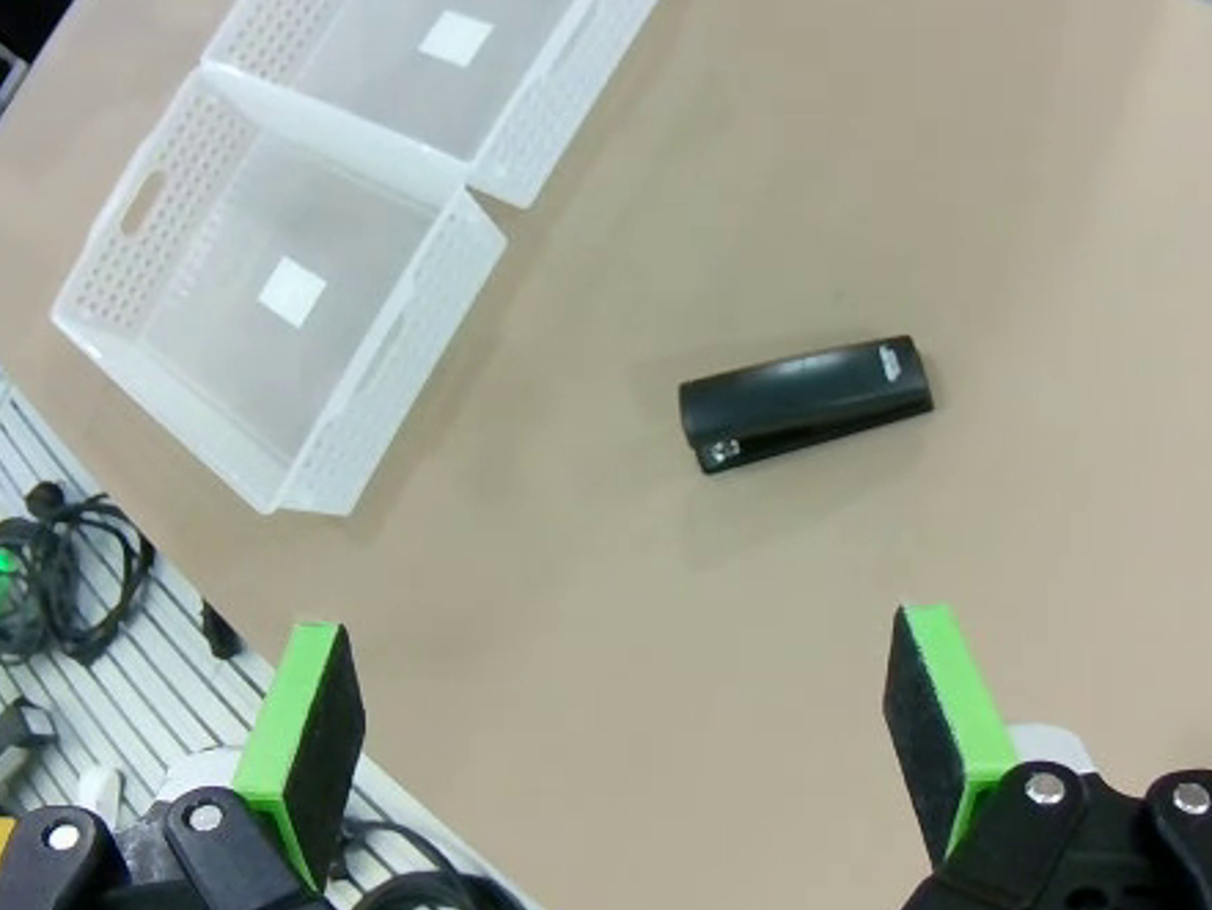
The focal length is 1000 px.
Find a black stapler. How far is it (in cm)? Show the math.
Pixel: (762, 411)
Edges: (685, 432), (923, 364)
Span in pixels = √((923 − 685)² + (432 − 364)²) = 248 px
Physical span ≈ 11.4 cm
Depth = focal length × physical span ÷ span in pixels = 1000 × 11.4 ÷ 248 = 46.0 cm
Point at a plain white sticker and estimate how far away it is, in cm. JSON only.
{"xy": [457, 34], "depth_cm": 66.7}
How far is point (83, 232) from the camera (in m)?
0.784
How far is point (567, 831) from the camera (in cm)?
46.6
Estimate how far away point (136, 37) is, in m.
0.853
